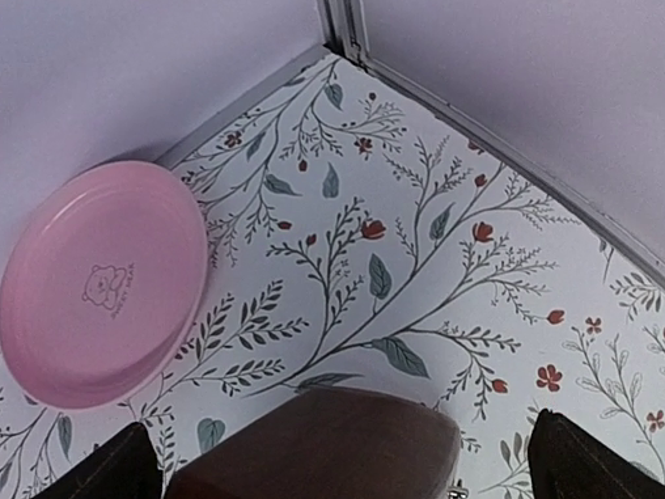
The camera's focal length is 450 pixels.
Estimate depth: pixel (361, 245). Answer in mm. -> It's about 299 millimetres away.
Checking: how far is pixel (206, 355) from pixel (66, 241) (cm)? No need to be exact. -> Roughly 17 centimetres.
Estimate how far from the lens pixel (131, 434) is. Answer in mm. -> Approximately 89 millimetres.
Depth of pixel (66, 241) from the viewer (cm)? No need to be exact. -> The depth is 33 centimetres.
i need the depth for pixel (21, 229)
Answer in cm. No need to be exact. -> About 32 centimetres.
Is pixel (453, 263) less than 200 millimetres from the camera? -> Nope.
